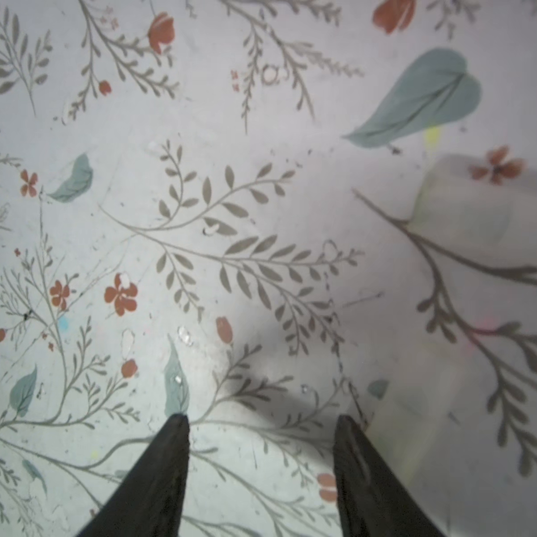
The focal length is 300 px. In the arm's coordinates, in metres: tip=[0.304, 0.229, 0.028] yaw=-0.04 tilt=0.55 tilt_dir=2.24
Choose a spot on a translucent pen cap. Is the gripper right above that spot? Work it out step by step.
Translucent pen cap: at (499, 209)
Going straight down, the gripper lands at: (271, 411)
Error right in the image: about 0.064 m
Error up in the image: about 0.064 m
Image right, in the arm's axes = (cos(yaw), sin(yaw)) = (cos(-0.04), sin(-0.04)) = (0.999, -0.040)
Image up, in the arm's axes = (-sin(yaw), cos(yaw)) = (0.040, 0.999)
Move = error right * image right + error up * image up = 0.064 * (0.999, -0.040) + 0.064 * (0.040, 0.999) = (0.066, 0.061) m
Target = tip + move = (0.304, 0.229) + (0.066, 0.061) = (0.370, 0.290) m
Length of the move = sqrt(0.066^2 + 0.061^2) = 0.090 m
Lined up (within 0.02 m)? 0.090 >= 0.02, so no
